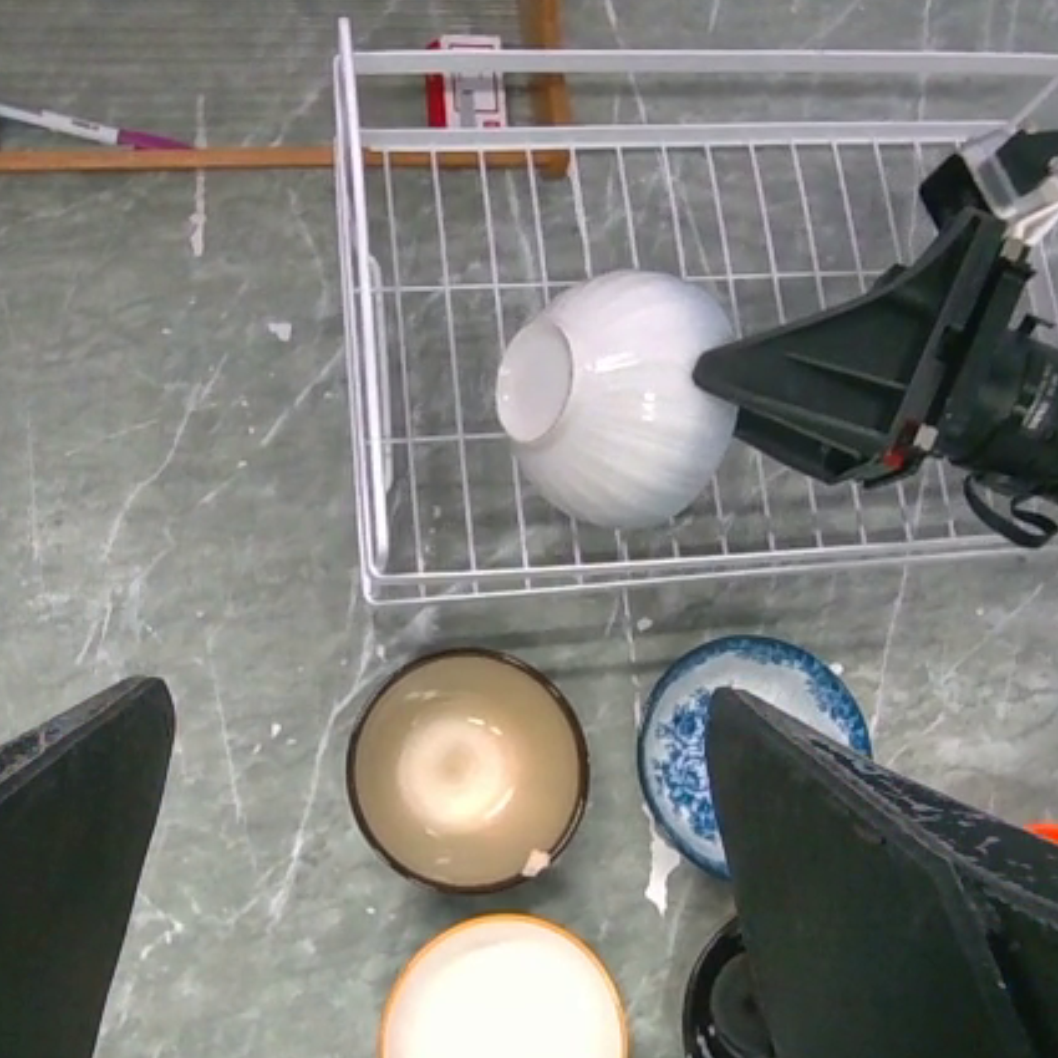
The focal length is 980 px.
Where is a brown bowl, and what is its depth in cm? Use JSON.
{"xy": [464, 755], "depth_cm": 49.8}
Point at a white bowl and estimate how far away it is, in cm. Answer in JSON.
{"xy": [613, 431], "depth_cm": 40.3}
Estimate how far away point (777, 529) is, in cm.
55.7
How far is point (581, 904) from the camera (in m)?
0.498
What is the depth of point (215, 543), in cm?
51.7
